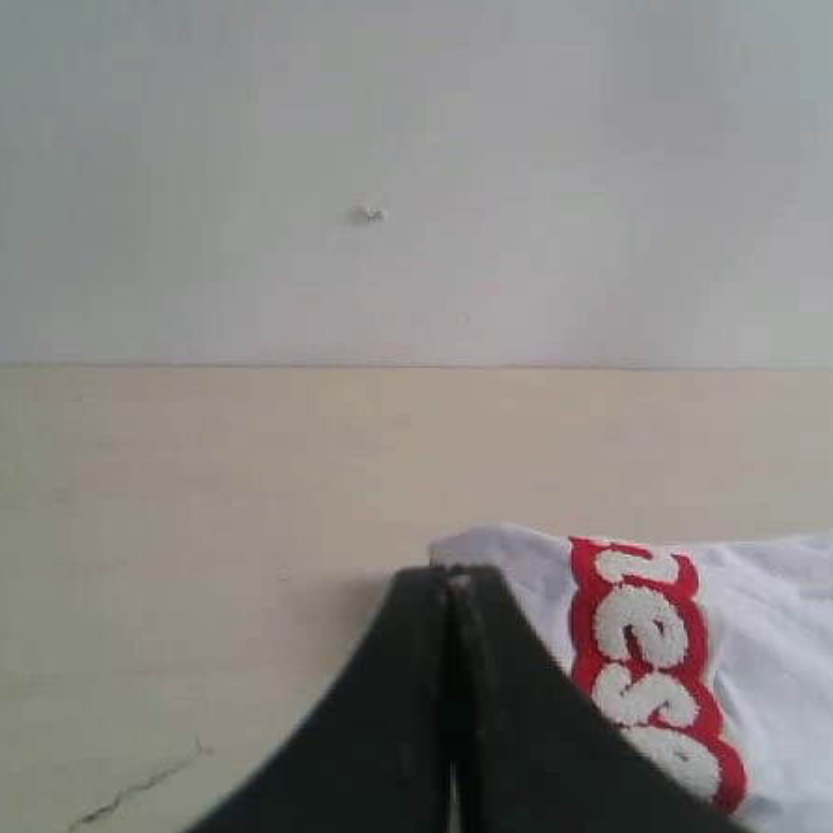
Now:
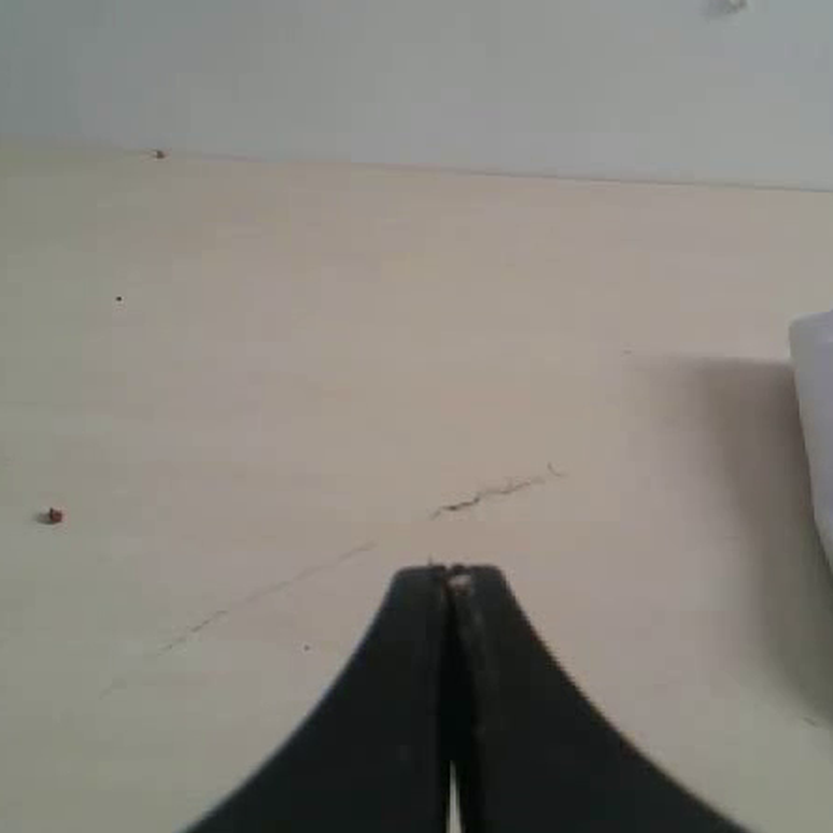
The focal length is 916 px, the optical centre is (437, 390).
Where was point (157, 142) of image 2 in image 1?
out of view
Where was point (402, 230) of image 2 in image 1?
[48, 446]
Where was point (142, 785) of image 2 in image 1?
out of view
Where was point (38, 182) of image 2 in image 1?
out of view
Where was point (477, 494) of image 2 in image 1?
[117, 794]
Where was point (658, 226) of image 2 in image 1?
[317, 420]
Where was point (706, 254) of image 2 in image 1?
[361, 451]
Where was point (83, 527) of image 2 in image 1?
out of view
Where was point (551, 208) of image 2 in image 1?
[212, 405]
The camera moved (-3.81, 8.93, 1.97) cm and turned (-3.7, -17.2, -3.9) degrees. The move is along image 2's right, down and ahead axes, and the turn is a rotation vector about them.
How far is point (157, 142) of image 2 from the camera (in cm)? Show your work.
In image 1: out of view, so can't triangulate
Estimated depth ≈ 67.7 cm
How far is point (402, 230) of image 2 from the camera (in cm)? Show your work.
In image 1: (48, 446)
Lens distortion: small
Without the rotation = (48, 446) rotated by (3.7, 17.2, 3.9) degrees = (343, 369)
Shift in y = 369 - 230 = 139 px
Pixels from centre = 369 - 390 = -21 px
Depth = (focal length · move down - pixels from centre · move ahead) / shift = (916 · 8.93 - (-21) · 1.97) / 139 = (8179.88 - (-41.37)) / 139 = 8221.25 / 139 = 59.1 cm
